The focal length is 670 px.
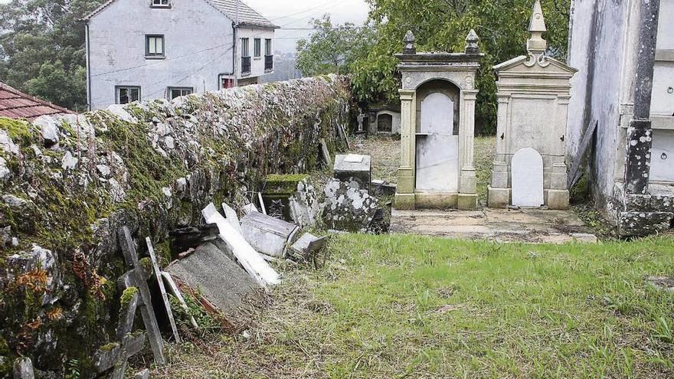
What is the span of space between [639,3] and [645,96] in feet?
4.01

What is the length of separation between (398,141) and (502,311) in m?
14.2

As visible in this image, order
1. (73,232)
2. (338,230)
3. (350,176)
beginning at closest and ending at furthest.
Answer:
(73,232), (338,230), (350,176)

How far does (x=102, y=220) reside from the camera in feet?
11.9

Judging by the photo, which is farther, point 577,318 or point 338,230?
point 338,230

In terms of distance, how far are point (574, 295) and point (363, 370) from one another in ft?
7.26

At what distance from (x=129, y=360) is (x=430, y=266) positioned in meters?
3.24

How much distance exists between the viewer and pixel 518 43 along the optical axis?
63.2ft

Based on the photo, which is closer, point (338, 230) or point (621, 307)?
point (621, 307)

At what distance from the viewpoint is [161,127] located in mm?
5258

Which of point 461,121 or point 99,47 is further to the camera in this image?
point 99,47

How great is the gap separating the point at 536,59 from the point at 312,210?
15.2 feet

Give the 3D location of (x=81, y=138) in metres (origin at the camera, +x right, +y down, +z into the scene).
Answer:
(-1.47, -0.30, 3.85)

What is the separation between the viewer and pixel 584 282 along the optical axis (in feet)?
18.6

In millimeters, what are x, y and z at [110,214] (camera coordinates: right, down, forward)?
(-1264, 137, 3740)

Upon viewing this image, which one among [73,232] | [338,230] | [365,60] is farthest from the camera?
[365,60]

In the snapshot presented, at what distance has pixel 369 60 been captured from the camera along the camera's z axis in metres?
20.3

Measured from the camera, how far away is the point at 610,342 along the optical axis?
4.42 meters

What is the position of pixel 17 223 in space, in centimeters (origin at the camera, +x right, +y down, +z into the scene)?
(-141, 15, 295)

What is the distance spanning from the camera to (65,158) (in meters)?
3.58

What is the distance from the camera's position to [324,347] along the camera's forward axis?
432 centimetres

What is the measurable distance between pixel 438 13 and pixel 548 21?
324 cm

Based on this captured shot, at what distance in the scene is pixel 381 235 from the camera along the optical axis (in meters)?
7.83
